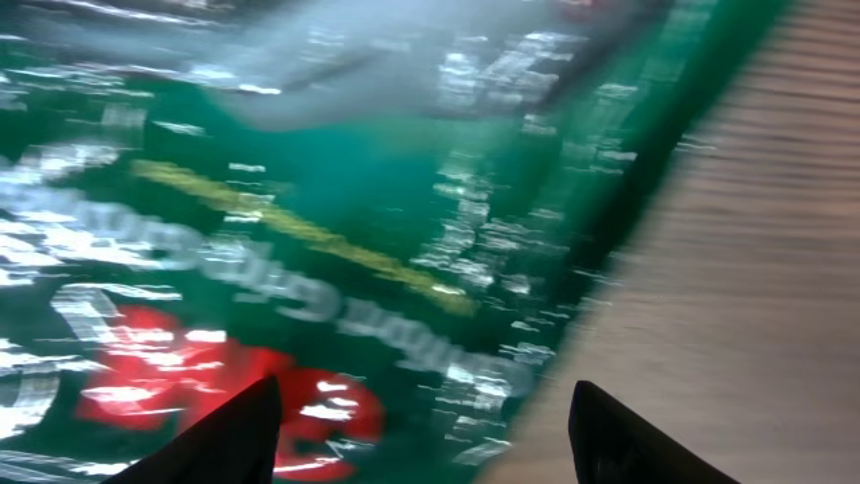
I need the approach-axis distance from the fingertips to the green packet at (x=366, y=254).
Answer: 1.0 cm.
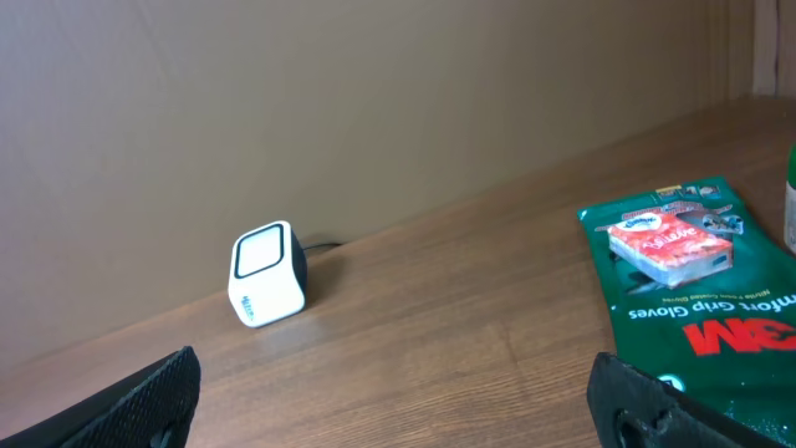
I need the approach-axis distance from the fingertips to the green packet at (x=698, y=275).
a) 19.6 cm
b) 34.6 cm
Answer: a
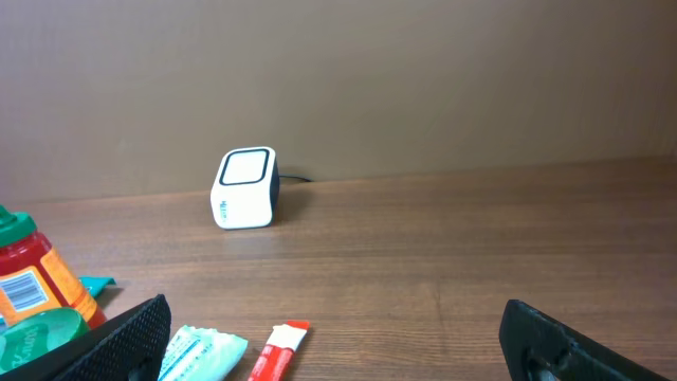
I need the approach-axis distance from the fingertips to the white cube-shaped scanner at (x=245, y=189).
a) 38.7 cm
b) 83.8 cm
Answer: a
